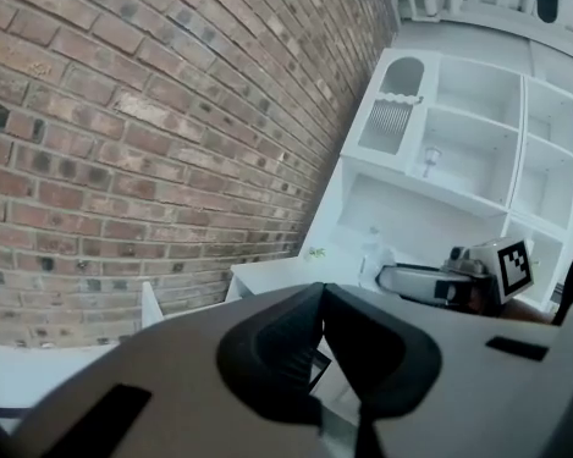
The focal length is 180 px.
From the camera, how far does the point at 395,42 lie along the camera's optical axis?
2.655ft

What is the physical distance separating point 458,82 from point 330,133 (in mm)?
756

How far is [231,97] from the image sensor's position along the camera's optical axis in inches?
17.50

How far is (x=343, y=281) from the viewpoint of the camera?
79.0cm

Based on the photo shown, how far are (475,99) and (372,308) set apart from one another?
4.039ft

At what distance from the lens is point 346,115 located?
33.68 inches

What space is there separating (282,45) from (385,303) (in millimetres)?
729

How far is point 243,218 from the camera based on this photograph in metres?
0.710

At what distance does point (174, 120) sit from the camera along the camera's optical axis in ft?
1.261

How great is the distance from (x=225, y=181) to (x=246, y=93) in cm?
28.2

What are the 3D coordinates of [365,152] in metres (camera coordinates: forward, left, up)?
(0.673, -0.327, 0.318)

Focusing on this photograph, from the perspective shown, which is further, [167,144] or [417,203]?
[417,203]

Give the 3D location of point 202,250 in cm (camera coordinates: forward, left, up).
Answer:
(64.1, 29.3, -8.1)

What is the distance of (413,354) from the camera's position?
41mm

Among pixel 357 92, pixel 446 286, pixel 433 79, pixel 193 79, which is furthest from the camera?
pixel 357 92

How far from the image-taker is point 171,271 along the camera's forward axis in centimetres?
58.4

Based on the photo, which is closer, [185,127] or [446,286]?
[446,286]

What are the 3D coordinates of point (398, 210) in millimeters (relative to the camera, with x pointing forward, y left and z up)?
(836, -575, 80)

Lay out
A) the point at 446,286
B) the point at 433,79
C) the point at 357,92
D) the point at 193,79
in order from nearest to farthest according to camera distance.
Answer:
1. the point at 446,286
2. the point at 193,79
3. the point at 433,79
4. the point at 357,92

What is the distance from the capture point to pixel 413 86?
0.539 m

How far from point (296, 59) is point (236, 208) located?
0.587m

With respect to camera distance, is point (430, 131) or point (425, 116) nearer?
point (425, 116)

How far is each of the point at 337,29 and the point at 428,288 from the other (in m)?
0.997
